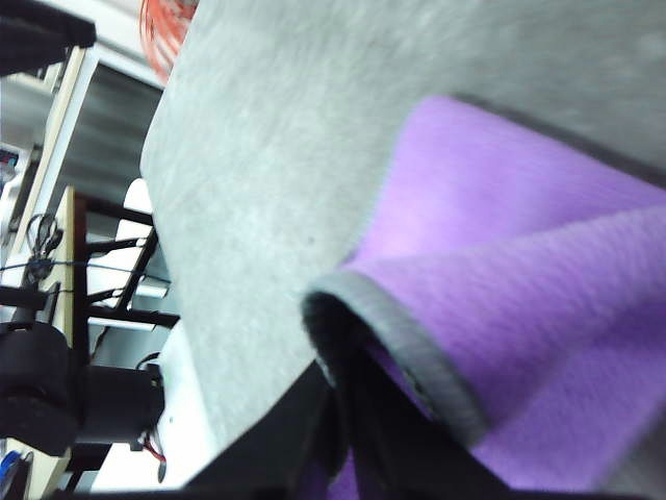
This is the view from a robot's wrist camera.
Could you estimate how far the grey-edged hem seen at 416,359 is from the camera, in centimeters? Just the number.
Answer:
8.0
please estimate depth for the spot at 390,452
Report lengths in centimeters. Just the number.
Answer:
7.5
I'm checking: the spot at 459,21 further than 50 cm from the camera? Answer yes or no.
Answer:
no
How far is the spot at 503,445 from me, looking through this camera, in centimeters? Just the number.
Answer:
12.6
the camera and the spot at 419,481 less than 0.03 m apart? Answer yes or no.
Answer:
no
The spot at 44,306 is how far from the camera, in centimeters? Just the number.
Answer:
103.7
